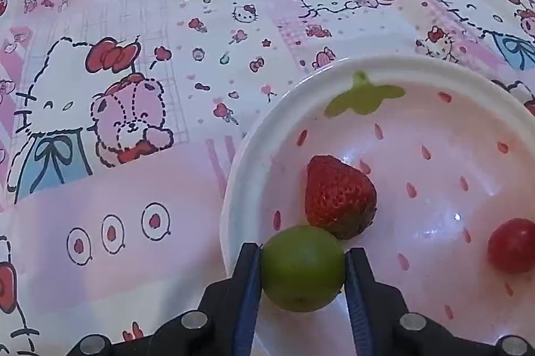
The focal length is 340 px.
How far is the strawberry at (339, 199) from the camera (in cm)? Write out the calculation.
Real size ≈ 3.4 cm
Edge pixels: (306, 182), (373, 217)
Size in the image = sqrt((373 - 306)^2 + (217 - 182)^2) = 76 px
Depth = focal length * real size / size in the image = 340 * 3.4 / 76 = 15.2 cm
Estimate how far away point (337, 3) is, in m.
0.230
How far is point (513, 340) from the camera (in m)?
0.063
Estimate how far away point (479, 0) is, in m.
0.236
